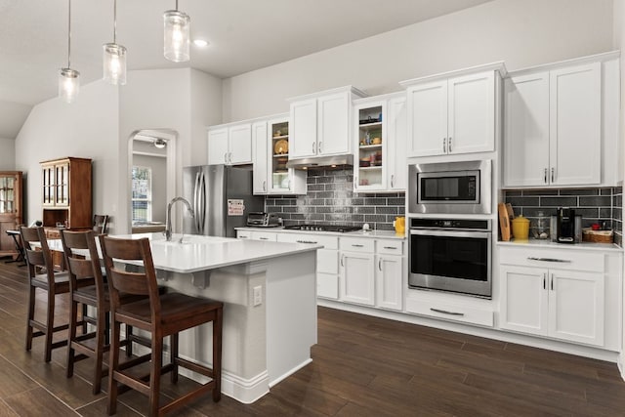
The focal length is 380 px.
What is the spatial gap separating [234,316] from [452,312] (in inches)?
86.2

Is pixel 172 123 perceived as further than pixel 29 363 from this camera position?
Yes

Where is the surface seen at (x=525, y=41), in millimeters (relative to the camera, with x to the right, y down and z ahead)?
(2120, -1659, 3752)

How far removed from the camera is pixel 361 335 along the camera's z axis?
11.4ft

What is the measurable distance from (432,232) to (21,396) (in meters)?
3.38

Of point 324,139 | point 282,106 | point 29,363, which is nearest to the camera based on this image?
point 29,363

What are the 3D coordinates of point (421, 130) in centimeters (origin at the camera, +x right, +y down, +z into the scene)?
(109, -78, 377)

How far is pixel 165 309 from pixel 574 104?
355 cm

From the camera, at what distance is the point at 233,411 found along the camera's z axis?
2.19 metres

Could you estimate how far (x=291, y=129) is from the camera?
4945 mm

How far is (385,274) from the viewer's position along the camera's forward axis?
13.0ft

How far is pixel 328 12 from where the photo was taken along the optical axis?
164 inches

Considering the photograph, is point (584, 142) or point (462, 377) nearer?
point (462, 377)

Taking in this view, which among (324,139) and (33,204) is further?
(33,204)

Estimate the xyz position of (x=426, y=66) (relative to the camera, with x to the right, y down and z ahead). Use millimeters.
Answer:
(1309, -1629, 4344)

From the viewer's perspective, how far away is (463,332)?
3.56 meters

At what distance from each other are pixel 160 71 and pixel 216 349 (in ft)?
16.7

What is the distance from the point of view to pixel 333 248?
4285 mm

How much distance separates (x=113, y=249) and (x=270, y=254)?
2.91 ft

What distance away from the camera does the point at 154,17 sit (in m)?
4.29

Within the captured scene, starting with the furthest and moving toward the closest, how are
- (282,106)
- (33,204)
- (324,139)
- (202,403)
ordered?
(33,204)
(282,106)
(324,139)
(202,403)

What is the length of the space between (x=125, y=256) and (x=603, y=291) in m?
3.35

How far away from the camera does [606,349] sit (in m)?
2.89
